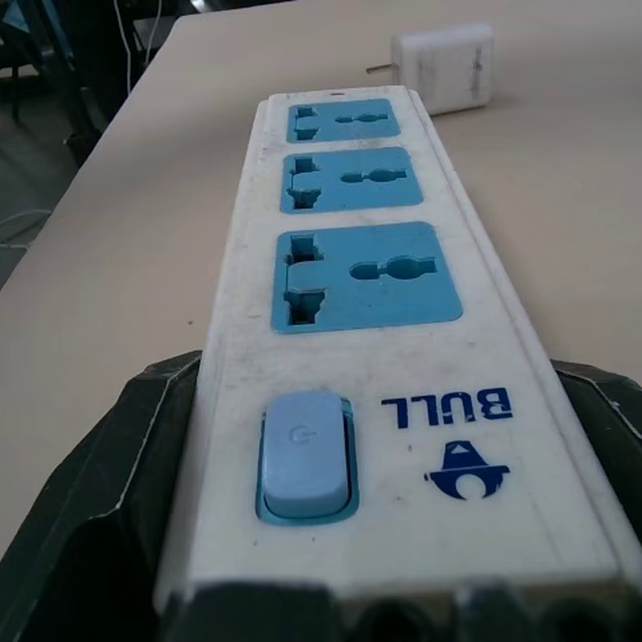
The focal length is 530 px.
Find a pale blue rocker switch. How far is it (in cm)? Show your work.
Position in the image: (302, 454)
Edge pixels: (301, 392), (305, 518)
Apparent size = √((305 − 301)² + (518 − 392)²) = 126 px
Real size ≈ 1.6 cm
Distance from the camera = focal length × real size / apparent size = 530 × 1.6 / 126 = 6.7 cm
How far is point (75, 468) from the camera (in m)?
0.063
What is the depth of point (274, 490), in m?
0.063
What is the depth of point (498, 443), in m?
0.068
